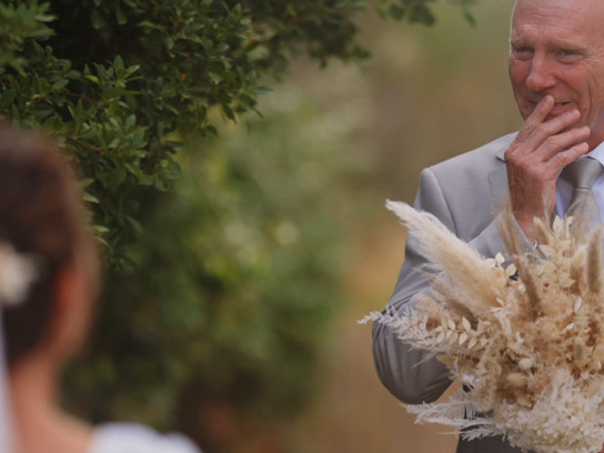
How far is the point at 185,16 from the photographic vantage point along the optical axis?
6719 mm

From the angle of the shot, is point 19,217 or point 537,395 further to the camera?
point 537,395

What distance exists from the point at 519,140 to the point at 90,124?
132cm

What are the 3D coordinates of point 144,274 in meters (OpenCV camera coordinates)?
(-1.11, 0.34, 14.77)

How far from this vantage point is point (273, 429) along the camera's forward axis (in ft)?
75.1

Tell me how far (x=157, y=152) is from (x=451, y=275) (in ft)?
5.93

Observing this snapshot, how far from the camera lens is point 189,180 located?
1568 centimetres

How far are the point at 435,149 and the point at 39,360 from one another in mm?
33642

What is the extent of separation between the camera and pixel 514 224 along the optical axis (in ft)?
18.0

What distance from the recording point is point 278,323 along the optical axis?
2158cm

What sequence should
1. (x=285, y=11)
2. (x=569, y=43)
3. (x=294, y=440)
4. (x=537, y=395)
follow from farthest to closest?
1. (x=294, y=440)
2. (x=285, y=11)
3. (x=569, y=43)
4. (x=537, y=395)

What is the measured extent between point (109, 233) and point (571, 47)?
177cm

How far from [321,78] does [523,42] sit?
73.7 feet

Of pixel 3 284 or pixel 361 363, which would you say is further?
pixel 361 363

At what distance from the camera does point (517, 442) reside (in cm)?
557

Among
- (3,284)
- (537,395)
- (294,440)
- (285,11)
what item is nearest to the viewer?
(3,284)

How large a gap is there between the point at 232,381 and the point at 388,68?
15216 millimetres

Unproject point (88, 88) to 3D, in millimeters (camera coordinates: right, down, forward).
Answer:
(-690, -446, 6758)

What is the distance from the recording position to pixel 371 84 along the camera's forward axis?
115 ft

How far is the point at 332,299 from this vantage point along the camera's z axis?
23048 mm

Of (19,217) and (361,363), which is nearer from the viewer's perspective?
(19,217)

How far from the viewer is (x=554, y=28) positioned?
21.8 ft

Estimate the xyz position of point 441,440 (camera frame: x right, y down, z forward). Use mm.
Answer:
(1519, 2331, 22826)
